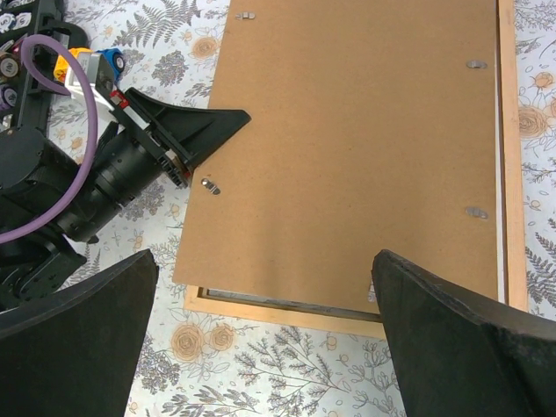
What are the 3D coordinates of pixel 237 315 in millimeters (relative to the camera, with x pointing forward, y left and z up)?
(406, 44, -115)

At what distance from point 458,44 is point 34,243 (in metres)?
0.452

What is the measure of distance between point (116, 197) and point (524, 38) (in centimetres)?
48.5

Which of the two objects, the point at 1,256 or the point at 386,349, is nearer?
the point at 1,256

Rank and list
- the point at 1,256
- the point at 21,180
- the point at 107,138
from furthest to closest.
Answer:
the point at 107,138 > the point at 1,256 > the point at 21,180

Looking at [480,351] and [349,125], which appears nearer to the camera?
[480,351]

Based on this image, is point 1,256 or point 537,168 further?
point 537,168

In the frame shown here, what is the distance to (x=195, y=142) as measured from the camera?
0.373 meters

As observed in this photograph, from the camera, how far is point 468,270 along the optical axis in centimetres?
32.4

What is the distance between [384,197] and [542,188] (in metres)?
0.166

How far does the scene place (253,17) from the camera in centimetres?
42.3

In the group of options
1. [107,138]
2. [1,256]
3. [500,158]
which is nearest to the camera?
[1,256]

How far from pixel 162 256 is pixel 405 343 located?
1.294 feet

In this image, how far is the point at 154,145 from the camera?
33.8 centimetres

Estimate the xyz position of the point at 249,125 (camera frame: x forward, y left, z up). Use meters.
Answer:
(0.394, 0.030, 0.086)

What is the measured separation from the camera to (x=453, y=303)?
90 mm

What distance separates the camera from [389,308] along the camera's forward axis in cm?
13.0

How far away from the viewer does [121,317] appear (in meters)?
0.112

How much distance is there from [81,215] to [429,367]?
0.322 m

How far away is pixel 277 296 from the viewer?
0.356m

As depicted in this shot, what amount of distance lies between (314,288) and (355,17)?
11.96 inches

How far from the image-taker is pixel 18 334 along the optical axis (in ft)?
0.221

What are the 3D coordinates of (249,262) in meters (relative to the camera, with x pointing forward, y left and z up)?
(0.362, 0.028, -0.052)
